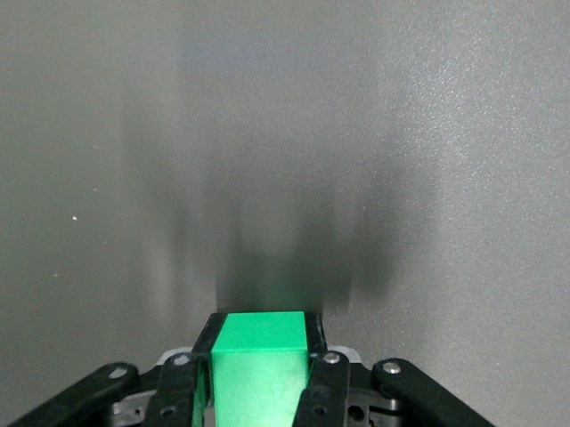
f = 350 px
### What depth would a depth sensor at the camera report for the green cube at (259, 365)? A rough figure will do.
5 inches

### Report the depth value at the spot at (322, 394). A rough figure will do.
4 inches

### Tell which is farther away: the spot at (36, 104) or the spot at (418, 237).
the spot at (36, 104)

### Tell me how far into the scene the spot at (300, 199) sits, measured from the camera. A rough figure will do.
6 inches

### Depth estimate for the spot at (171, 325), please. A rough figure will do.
7 inches

